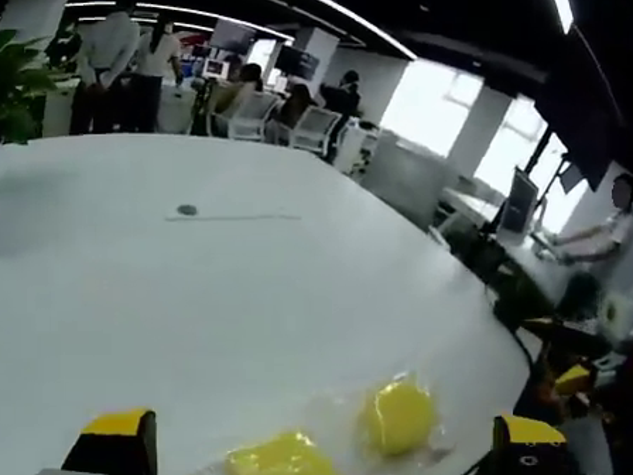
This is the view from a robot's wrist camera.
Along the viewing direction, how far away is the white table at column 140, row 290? Approx. 316 millimetres.
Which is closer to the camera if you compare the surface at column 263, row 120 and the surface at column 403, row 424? The surface at column 403, row 424.
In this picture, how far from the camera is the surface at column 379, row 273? Approx. 566 millimetres.
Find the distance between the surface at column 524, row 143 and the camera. Approx. 3687 millimetres.
